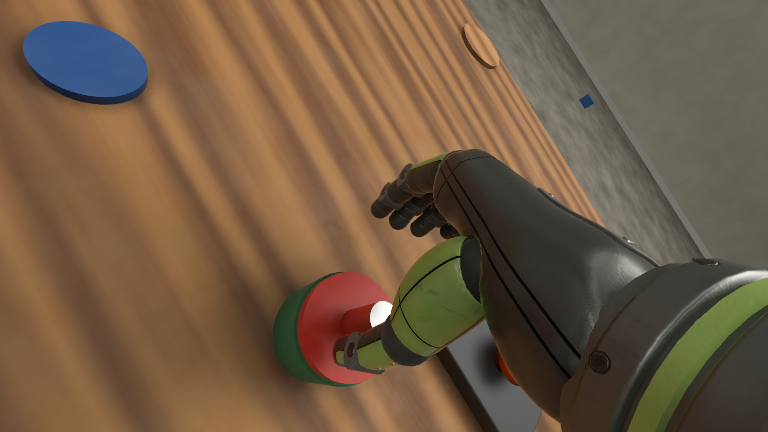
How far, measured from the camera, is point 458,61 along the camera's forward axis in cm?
53.3

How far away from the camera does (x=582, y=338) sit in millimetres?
63

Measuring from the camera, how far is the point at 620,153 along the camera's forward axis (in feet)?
14.09

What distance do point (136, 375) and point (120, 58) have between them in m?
0.21

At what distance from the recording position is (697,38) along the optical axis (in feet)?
14.40

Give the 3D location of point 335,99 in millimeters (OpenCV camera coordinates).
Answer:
(-52, -126, 331)

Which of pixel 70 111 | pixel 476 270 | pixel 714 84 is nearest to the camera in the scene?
pixel 476 270

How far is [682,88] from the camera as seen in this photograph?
184.07 inches

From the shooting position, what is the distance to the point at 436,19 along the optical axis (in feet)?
1.78

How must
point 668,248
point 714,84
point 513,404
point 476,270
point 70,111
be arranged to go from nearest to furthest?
point 476,270, point 70,111, point 513,404, point 668,248, point 714,84

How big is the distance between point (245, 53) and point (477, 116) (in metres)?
0.35

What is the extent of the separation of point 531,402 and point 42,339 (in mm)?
371

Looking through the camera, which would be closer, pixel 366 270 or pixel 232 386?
pixel 232 386

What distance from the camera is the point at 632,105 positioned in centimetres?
512.4

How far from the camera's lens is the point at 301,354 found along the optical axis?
177 millimetres

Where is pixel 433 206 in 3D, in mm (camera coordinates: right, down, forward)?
(35, -7, 216)

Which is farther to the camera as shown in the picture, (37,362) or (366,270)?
(366,270)

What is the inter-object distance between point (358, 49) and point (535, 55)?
4193 millimetres

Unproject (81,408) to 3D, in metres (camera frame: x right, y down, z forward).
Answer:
(-0.151, 0.096, 0.153)

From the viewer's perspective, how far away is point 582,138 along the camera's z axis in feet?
11.71

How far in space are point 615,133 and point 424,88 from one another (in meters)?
5.42

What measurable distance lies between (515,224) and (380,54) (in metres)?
0.39

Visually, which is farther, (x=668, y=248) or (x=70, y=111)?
(x=668, y=248)
